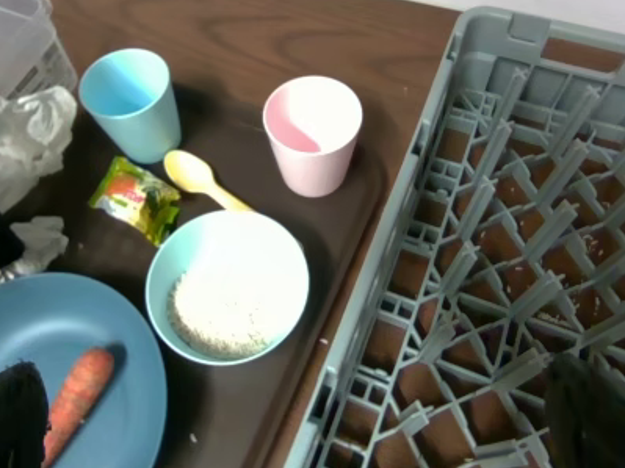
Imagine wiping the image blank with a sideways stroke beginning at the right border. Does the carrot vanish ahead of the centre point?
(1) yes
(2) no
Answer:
2
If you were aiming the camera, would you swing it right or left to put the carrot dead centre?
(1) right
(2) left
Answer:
2
